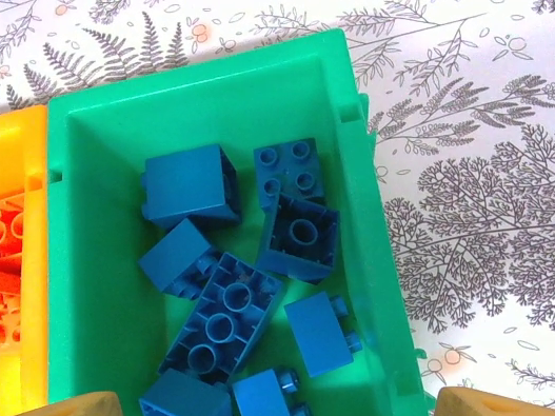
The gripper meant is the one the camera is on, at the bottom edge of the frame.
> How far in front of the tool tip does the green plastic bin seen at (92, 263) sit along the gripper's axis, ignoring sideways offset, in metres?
0.072 metres
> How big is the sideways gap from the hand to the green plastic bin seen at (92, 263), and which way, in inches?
left by 2.8 inches
